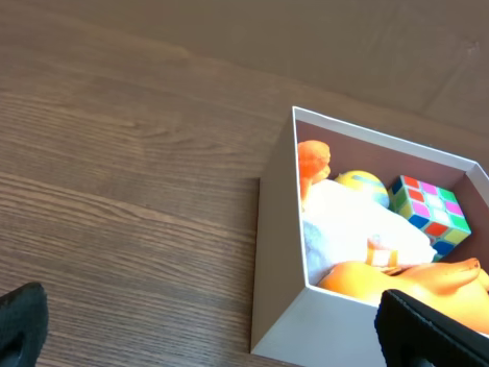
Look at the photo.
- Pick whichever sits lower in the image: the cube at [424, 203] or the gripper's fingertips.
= the gripper's fingertips
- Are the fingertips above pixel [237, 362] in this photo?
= yes
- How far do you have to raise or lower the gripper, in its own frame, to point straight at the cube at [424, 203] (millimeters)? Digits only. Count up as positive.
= -86
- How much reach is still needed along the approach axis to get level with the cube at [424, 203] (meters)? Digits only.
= 0.203
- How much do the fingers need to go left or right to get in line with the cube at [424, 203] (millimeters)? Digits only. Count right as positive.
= 197
